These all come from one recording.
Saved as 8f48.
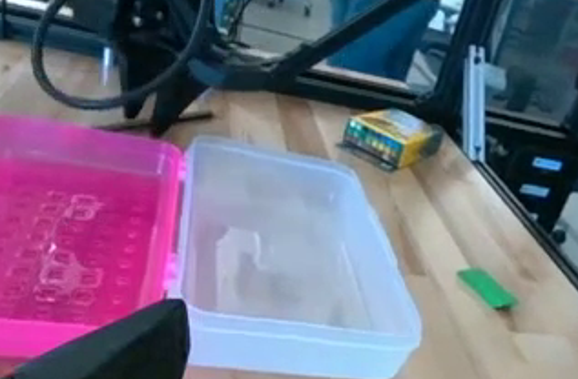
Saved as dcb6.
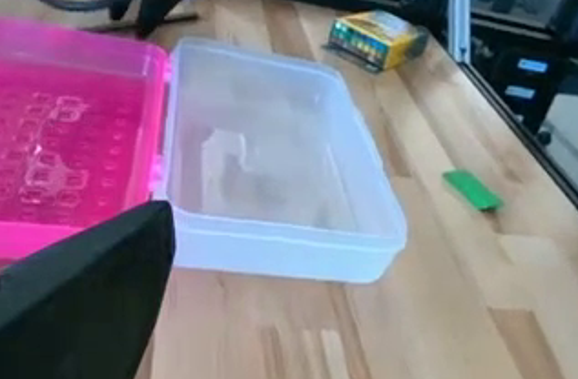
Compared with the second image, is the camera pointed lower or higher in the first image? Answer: higher
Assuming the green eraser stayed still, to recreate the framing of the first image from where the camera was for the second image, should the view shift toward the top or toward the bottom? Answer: toward the top
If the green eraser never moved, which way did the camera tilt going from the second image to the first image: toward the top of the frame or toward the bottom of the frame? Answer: toward the top of the frame
